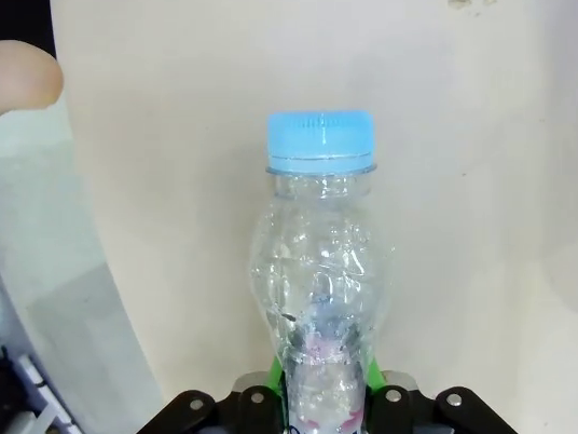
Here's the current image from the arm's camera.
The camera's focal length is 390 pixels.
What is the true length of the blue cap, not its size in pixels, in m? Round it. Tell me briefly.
Best guess, 0.03 m.
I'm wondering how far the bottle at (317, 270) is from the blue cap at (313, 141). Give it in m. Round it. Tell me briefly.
~0.03 m
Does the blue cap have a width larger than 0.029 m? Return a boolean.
false
